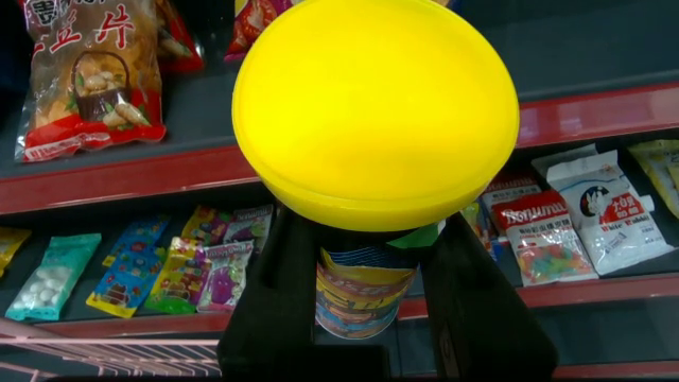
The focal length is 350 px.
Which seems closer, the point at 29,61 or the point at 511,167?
the point at 29,61

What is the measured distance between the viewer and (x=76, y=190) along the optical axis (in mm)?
366

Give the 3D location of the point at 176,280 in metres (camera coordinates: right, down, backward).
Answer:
(-0.347, 0.172, -0.710)

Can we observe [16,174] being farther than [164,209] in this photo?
No

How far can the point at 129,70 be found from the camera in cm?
35.8

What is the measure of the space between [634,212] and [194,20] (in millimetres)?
810

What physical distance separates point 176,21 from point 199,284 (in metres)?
0.484

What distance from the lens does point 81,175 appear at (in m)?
0.360

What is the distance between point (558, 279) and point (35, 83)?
31.85 inches

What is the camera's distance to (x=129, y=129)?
35.1 cm

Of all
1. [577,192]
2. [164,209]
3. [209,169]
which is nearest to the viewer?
[209,169]

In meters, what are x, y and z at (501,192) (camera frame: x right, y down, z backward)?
(0.327, -0.011, -0.714)

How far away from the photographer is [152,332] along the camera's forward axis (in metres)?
0.690

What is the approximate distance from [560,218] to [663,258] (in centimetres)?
17.7

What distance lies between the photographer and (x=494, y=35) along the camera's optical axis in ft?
1.225

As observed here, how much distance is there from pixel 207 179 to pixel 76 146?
0.156m

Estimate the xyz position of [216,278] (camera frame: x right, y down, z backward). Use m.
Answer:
(-0.255, 0.162, -0.689)

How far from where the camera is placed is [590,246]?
24.38 inches

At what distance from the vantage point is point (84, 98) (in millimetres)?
354

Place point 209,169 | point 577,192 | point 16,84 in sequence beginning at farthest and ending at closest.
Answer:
point 577,192, point 16,84, point 209,169

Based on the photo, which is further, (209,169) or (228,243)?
(228,243)

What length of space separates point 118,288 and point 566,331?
1107mm

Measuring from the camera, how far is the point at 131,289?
723 mm
